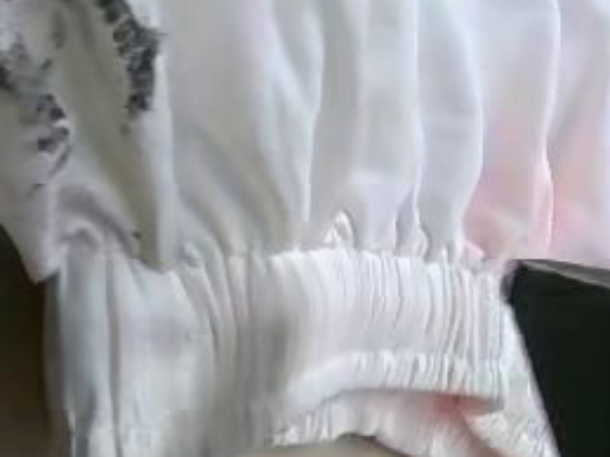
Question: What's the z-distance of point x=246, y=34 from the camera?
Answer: 0.103 metres.

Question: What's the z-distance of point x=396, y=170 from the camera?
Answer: 0.135 metres.

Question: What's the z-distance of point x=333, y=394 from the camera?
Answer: 0.130 metres.

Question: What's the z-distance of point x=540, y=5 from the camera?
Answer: 0.170 metres.

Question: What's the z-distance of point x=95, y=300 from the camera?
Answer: 0.089 metres.

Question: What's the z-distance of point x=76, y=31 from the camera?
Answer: 0.076 metres.

